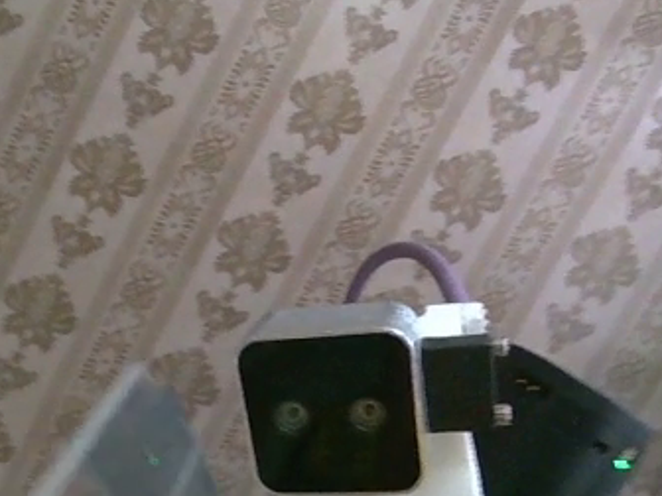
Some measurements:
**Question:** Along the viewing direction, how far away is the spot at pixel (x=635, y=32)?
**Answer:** about 27.4 inches

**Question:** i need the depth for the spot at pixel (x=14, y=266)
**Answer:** about 25.5 inches

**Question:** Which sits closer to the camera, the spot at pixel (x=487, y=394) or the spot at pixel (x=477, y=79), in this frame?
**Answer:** the spot at pixel (x=487, y=394)

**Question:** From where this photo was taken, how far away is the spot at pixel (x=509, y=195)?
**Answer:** about 27.3 inches

